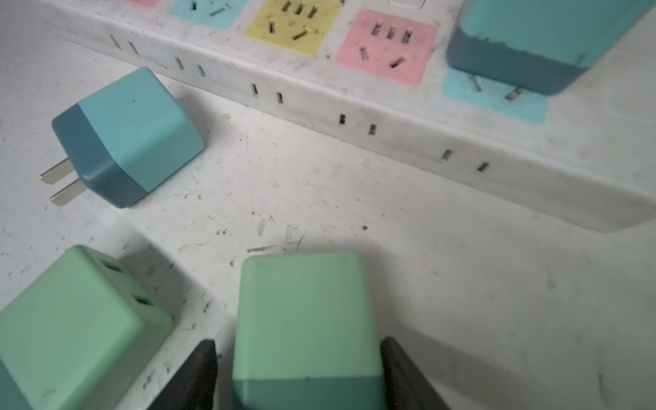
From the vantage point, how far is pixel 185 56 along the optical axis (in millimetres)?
122

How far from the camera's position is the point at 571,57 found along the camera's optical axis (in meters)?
0.095

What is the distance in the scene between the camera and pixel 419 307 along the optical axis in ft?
0.362

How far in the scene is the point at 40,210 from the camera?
11.7cm

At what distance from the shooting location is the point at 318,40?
0.381 ft

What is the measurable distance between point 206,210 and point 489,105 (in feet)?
0.382

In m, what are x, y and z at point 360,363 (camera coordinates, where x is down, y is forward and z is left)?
(0.039, 0.079, -0.008)

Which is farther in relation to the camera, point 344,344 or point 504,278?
point 504,278

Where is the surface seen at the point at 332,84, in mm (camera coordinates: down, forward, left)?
(-44, 109, -1)

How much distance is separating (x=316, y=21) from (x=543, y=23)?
0.259 feet

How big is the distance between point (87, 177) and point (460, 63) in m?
0.143

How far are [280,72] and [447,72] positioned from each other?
6.4cm

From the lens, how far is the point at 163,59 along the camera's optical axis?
0.131 metres

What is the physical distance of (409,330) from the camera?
0.352ft

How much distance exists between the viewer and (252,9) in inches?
4.84

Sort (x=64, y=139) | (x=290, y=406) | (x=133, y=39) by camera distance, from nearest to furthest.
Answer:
(x=290, y=406) < (x=64, y=139) < (x=133, y=39)

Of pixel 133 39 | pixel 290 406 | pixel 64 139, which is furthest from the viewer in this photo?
pixel 133 39

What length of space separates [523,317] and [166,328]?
0.126m

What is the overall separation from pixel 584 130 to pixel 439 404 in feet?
0.311

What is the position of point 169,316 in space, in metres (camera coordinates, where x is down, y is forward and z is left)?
(0.039, 0.101, 0.059)

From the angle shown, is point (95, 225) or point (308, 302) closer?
point (308, 302)

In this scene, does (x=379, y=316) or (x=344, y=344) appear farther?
(x=379, y=316)

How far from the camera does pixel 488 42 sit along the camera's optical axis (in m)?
0.098
